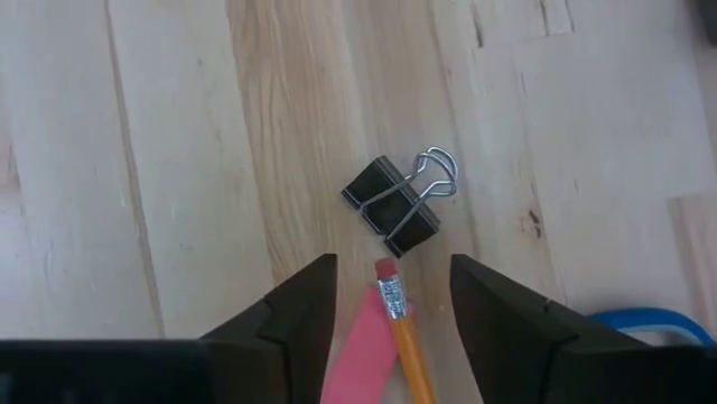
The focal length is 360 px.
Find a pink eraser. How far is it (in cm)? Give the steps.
Position in the image: (356, 377)
Edge pixels: (345, 344), (393, 362)
Size in pixels = sqrt((393 - 345)^2 + (362 - 344)^2) = 51 px
Actual size: about 1.9 cm
Depth = focal length * actual size / size in pixels = 360 * 1.9 / 51 = 13.4 cm
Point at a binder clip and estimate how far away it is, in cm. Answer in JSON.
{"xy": [379, 194], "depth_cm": 12.6}
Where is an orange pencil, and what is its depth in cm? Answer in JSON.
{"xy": [387, 274], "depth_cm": 12.9}
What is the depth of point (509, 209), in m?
0.138
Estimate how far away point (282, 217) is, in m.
0.136
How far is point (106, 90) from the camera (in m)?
0.136
